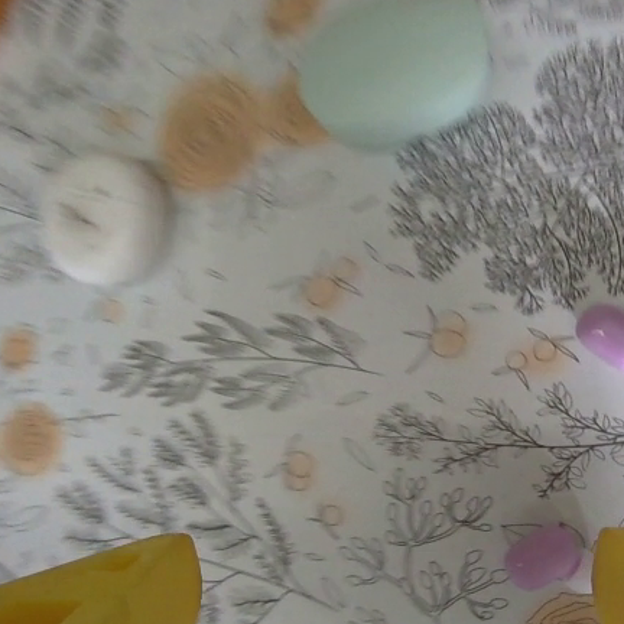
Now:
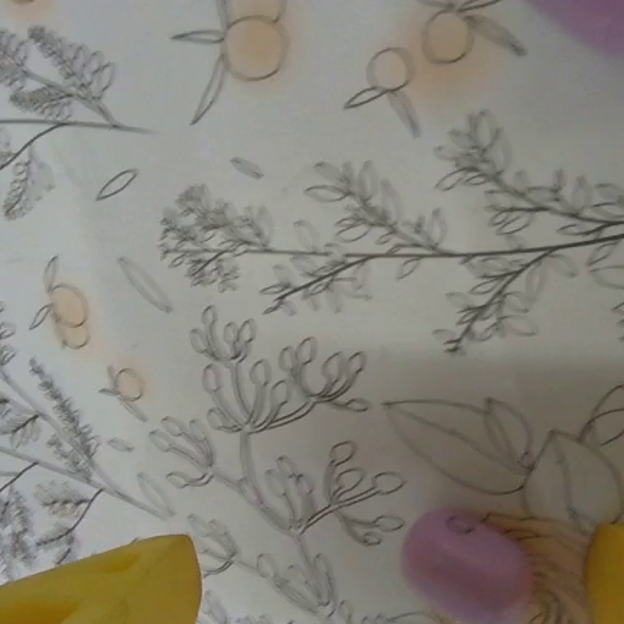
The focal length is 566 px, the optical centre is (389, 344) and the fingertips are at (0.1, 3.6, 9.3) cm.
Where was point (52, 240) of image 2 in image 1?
[298, 425]
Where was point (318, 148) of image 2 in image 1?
[476, 390]
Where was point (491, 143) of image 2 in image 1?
[563, 396]
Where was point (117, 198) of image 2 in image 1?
[350, 405]
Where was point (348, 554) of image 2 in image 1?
out of view
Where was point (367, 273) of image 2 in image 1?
[497, 454]
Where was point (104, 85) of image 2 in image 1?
[356, 349]
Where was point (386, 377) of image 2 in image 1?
[503, 510]
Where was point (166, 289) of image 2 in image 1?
[372, 457]
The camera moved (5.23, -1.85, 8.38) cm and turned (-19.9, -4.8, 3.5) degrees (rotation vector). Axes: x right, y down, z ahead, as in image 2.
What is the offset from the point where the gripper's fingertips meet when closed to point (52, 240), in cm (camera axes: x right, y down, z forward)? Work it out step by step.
Match in image 1: (298, 425)
Lens distortion: small
Corrected for the turn = (298, 425) rotated by (19.9, 4.8, -3.5) degrees = (345, 230)
Parallax in x = 345 − 52 = 293 px
Pixels from centre = 345 − 389 = -44 px
Depth = (focal length × move right − pixels from centre × move ahead) ÷ parallax = (566 × 5.23 − (-44) × 8.38) ÷ 293 = (2960.18 − (-368.72)) ÷ 293 = 3328.9 ÷ 293 = 11.4 cm
Right of the camera = (x − centre x) × depth ÷ focal length = (52 − 389) × 11.4 ÷ 566 = -6.8 cm
Down from the camera = (y − centre y) × depth ÷ focal length = (240 − 344) × 11.4 ÷ 566 = -2.1 cm
Offset = (right, down, depth) − fingertips = (-6.8, -2.1, 11.4) − (0.1, 3.6, 9.3) = (-6.9, -5.7, 2.1) cm
Is that point where the fingertips would close? no
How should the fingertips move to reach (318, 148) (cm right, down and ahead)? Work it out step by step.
Match in image 1: (476, 390)
Lens distortion: small
Corrected for the turn = (476, 390) rotated by (19.9, 4.8, -3.5) degrees = (526, 181)
Parallax in x = 526 − 318 = 208 px
Pixels from centre = 526 − 389 = 137 px
Depth = (focal length × move right − pixels from centre × move ahead) ÷ parallax = (566 × 5.23 − 137 × 8.38) ÷ 208 = (2960.18 − 1148.06) ÷ 208 = 1812.12 ÷ 208 = 8.7 cm
Right of the camera = (x − centre x) × depth ÷ focal length = (318 − 389) × 8.7 ÷ 566 = -1.1 cm
Down from the camera = (y − centre y) × depth ÷ focal length = (148 − 344) × 8.7 ÷ 566 = -3.0 cm
Offset = (right, down, depth) − fingertips = (-1.1, -3.0, 8.7) − (0.1, 3.6, 9.3) = (-1.2, -6.6, -0.6) cm
Is that point where the fingertips would close? no
